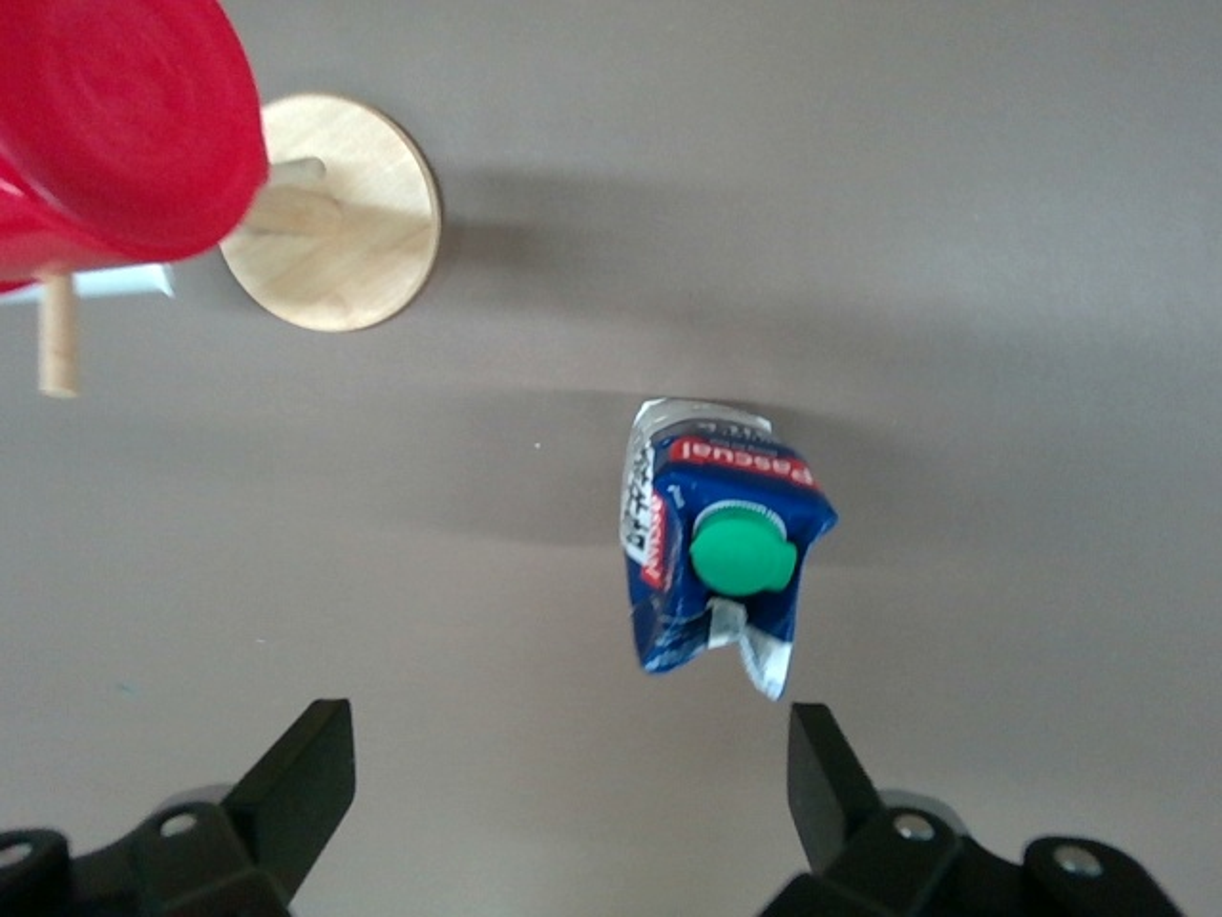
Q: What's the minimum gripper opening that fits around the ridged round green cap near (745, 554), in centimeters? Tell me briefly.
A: Measured across, the ridged round green cap near (745, 554) comes to 3.6 cm.
